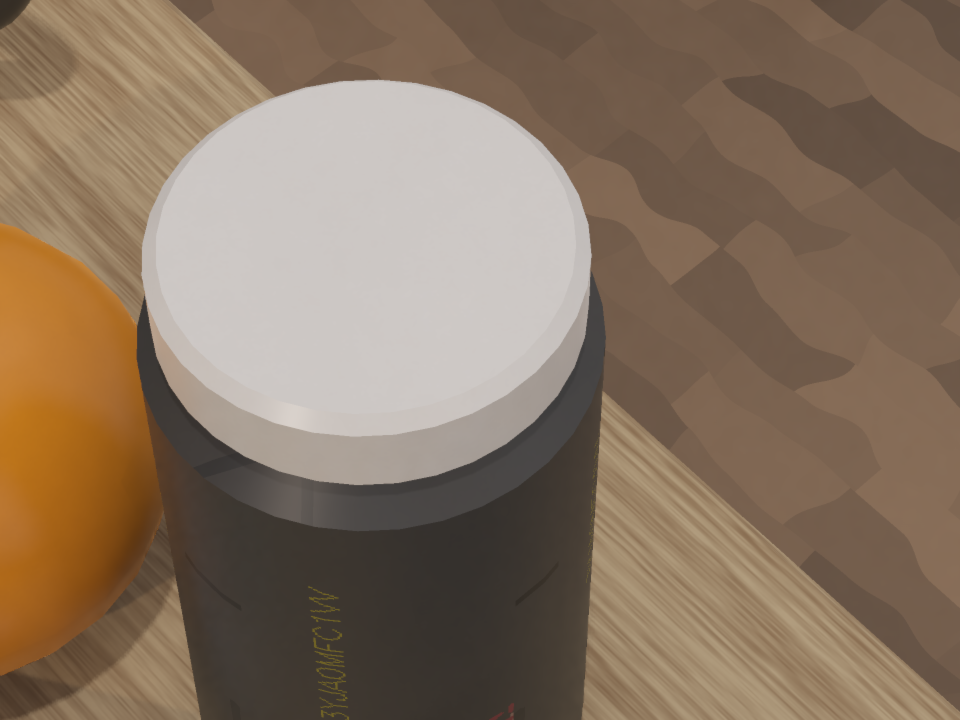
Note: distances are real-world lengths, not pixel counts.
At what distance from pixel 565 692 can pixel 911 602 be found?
3.741ft

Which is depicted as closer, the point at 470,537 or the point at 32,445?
the point at 470,537

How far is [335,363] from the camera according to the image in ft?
1.117

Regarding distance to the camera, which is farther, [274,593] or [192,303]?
[274,593]

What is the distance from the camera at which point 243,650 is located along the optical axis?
388 millimetres

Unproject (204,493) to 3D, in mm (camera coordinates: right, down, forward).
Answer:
(-36, 17, 358)

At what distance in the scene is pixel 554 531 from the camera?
1.224 ft

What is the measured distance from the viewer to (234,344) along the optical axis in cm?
34.2

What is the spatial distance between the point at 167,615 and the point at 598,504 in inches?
3.05

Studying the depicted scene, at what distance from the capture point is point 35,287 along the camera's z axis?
1.399 feet

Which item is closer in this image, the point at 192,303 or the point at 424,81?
the point at 192,303

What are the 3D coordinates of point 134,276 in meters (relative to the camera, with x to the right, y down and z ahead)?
(-0.064, -0.016, 0.510)

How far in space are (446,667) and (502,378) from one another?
5.9 cm

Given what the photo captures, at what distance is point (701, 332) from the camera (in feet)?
5.386

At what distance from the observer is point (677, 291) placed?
1.659 metres

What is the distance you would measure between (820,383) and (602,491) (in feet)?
3.779

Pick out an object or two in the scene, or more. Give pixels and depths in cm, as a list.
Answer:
- jar [376, 409]: 33.7 cm

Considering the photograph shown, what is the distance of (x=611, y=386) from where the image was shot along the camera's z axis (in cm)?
161.9
